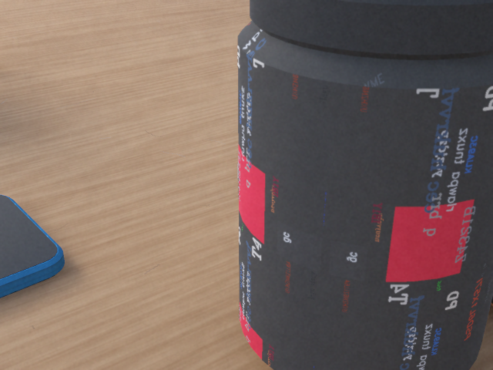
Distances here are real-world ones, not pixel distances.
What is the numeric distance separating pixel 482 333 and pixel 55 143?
264 millimetres

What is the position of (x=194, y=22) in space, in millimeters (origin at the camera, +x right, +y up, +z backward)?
(-52, 163, -631)

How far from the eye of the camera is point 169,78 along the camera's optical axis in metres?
0.478

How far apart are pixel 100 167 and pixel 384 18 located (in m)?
0.233

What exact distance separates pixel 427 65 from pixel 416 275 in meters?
0.057

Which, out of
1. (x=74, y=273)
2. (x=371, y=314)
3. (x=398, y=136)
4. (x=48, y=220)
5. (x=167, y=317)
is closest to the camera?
(x=398, y=136)

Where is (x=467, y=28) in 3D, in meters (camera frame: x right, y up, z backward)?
(0.049, 0.035, -0.141)

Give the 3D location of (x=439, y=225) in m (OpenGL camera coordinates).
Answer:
(0.050, -0.010, -0.161)

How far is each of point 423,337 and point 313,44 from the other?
0.292ft

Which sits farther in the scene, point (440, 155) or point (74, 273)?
point (74, 273)

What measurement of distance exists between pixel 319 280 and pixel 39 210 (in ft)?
0.577

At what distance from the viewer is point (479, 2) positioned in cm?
13.9

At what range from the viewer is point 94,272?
258 mm

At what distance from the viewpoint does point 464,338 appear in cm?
18.8

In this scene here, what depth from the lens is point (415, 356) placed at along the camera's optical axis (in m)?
0.182

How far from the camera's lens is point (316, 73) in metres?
0.150

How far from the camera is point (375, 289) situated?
0.557 ft

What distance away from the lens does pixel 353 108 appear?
0.148 m

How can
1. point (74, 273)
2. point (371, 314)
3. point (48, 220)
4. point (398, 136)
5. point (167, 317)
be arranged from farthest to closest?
point (48, 220) → point (74, 273) → point (167, 317) → point (371, 314) → point (398, 136)

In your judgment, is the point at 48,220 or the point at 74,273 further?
the point at 48,220

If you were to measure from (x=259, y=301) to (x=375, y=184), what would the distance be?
62 millimetres

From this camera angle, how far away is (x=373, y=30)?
0.142 metres
